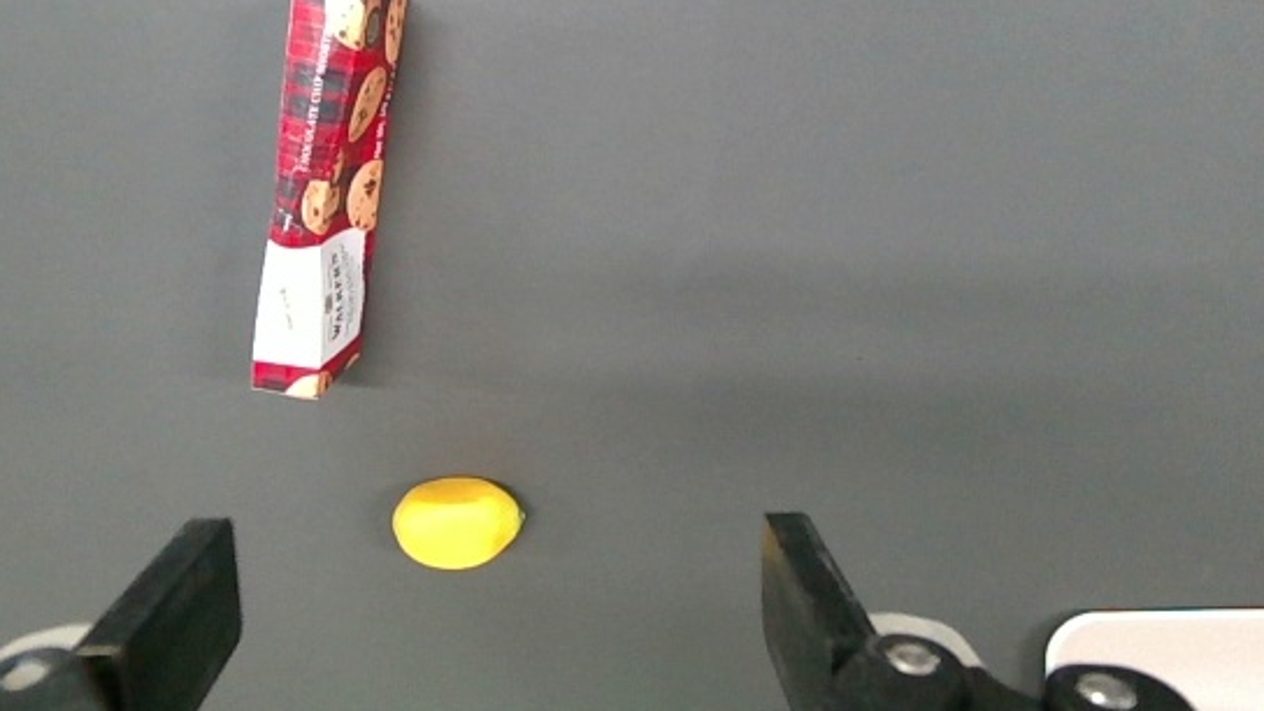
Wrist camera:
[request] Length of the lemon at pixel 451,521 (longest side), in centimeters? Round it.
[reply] 8 cm
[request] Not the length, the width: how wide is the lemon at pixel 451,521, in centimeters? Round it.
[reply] 6 cm
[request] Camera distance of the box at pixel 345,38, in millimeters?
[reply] 461 mm
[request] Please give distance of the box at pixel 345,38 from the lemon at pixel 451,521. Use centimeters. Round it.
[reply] 30 cm
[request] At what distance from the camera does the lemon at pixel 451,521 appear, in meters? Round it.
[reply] 0.56 m
